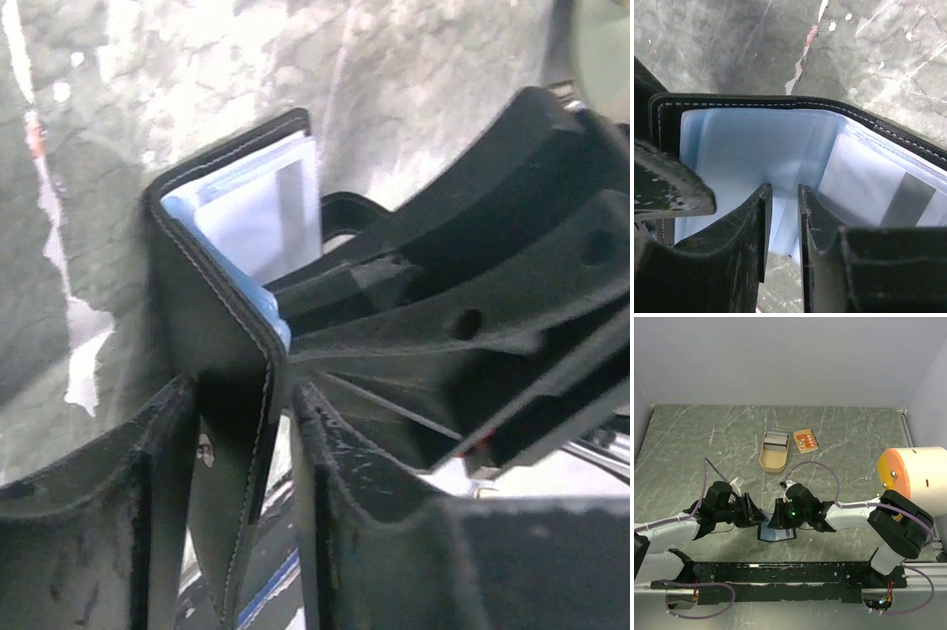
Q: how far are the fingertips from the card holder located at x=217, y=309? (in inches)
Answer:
0.8 in away.
